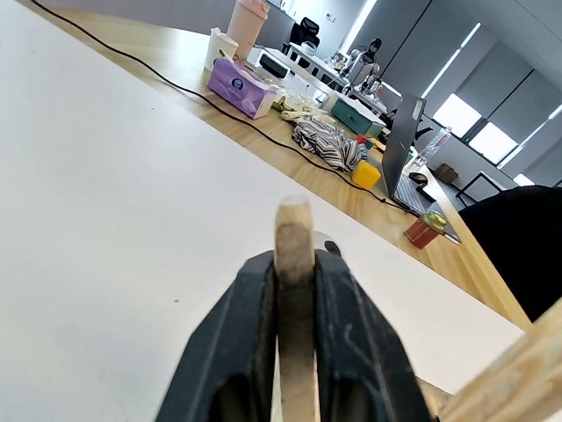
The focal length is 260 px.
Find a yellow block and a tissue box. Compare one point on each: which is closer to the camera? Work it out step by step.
Yellow block: at (365, 176), depth: about 65.3 cm
Tissue box: at (231, 81), depth: about 58.3 cm
Comparison: 58.3 < 65.3
Closer: tissue box
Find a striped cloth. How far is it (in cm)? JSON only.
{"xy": [317, 136], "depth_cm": 67.4}
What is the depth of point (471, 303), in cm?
48.4
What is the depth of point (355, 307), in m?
0.064
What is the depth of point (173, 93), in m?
0.494
